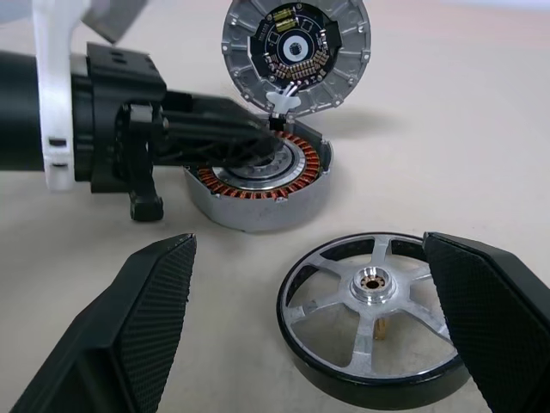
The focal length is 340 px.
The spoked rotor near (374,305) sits 130 mm from the camera.
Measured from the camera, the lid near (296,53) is 211 mm away.
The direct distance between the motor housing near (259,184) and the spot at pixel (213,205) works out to 29 mm.
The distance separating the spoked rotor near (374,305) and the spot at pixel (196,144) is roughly 108 mm.
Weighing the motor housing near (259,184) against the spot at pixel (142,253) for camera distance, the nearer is the spot at pixel (142,253).
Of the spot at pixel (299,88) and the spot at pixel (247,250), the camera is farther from the spot at pixel (299,88).
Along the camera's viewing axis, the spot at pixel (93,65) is 135 mm out.
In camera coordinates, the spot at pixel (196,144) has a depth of 164 mm.
